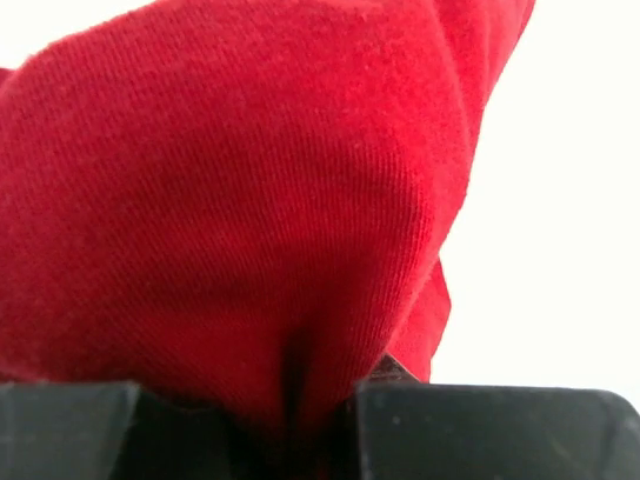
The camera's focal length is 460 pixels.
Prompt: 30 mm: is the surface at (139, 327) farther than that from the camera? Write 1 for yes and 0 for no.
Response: 1

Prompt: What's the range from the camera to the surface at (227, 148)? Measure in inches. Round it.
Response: 3 in

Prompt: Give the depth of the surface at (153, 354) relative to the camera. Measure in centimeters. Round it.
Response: 7 cm

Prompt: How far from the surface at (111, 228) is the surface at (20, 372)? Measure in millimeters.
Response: 26 mm

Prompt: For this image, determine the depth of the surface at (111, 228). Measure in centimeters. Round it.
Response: 6 cm

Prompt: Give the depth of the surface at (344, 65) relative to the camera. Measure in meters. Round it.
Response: 0.07 m

